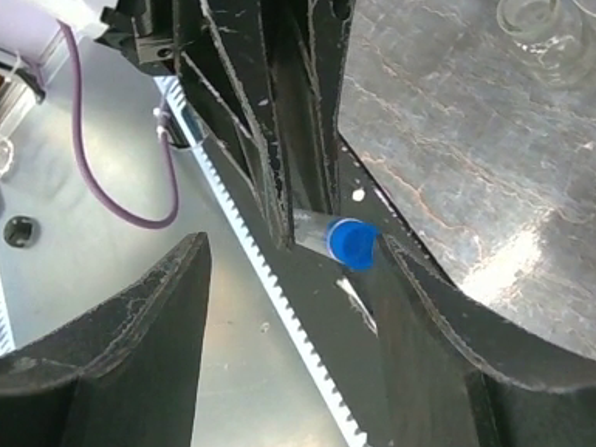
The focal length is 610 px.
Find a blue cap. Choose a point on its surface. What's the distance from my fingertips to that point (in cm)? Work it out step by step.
Where the fingertips would meet: at (290, 246), depth ≈ 14.9 cm
Blue cap: at (352, 237), depth ≈ 16.5 cm
Ahead = object depth − fingertip depth = 16.5 − 14.9 = 1.6 cm
Right of the fingertips ≈ 1.6 cm
Down from the fingertips ≈ 0.0 cm
Distance = √(ahead² + right² + down²) = √(1.6² + 1.6² + 0.0²) = 2.3 cm
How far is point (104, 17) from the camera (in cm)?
47.3
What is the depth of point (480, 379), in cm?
6.4
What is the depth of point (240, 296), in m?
0.517
